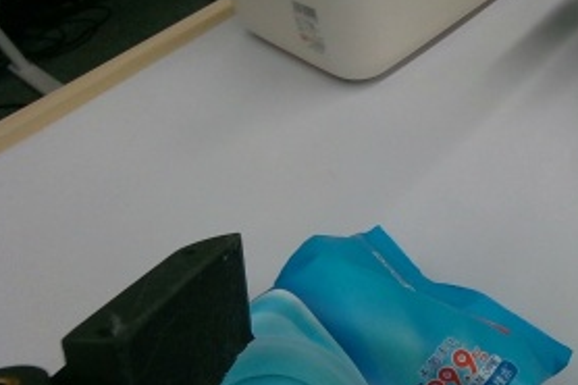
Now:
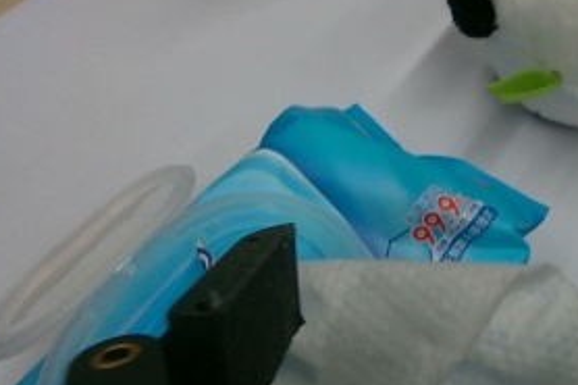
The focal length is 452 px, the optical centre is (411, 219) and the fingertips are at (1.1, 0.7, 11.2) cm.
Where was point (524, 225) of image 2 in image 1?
[545, 376]
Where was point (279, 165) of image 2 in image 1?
[294, 307]
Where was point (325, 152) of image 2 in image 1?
[341, 296]
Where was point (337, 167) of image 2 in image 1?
[353, 312]
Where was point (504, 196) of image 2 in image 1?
[524, 341]
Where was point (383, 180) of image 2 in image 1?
[399, 327]
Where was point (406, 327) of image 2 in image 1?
out of view
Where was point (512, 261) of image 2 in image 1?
out of view
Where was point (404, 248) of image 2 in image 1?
out of view
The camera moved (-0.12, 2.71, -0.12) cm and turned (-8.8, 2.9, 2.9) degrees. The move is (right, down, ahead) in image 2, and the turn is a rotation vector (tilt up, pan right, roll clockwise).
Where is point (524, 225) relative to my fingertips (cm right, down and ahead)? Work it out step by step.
Same point in image 1: (545, 376)
Lens distortion: small
With the camera's turn undone = (545, 376) rotated by (8.8, -2.9, -2.9) degrees = (521, 294)
Disparity in y = 294 - 225 = 69 px
Pixels from centre = 294 - 219 = 75 px
Depth = (focal length * move down - pixels from centre * move ahead) / disparity = (452 * 2.71 - 75 * (-0.12)) / 69 = (1224.92 - (-9)) / 69 = 1233.92 / 69 = 17.9 cm
Right of the camera = (x - centre x) * depth / focal length = (524 - 411) * 17.9 / 452 = 4.5 cm
Down from the camera = (y - centre y) * depth / focal length = (225 - 219) * 17.9 / 452 = 0.2 cm
From the fingertips = (right, down, depth) - fingertips = (4.5, 0.2, 17.9) - (1.1, 0.7, 11.2) = (3.4, -0.5, 6.7) cm
Between the fingers? no
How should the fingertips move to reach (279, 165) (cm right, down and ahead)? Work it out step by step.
Same point in image 1: (294, 307)
Lens distortion: small
With the camera's turn undone = (294, 307) rotated by (8.8, -2.9, -2.9) degrees = (275, 244)
Disparity in y = 244 - 165 = 79 px
Pixels from centre = 244 - 219 = 25 px
Depth = (focal length * move down - pixels from centre * move ahead) / disparity = (452 * 2.71 - 25 * (-0.12)) / 79 = (1224.92 - (-3)) / 79 = 1227.92 / 79 = 15.5 cm
Right of the camera = (x - centre x) * depth / focal length = (279 - 411) * 15.5 / 452 = -4.5 cm
Down from the camera = (y - centre y) * depth / focal length = (165 - 219) * 15.5 / 452 = -1.9 cm
From the fingertips = (right, down, depth) - fingertips = (-4.5, -1.9, 15.5) - (1.1, 0.7, 11.2) = (-5.6, -2.6, 4.3) cm
Between the fingers? no
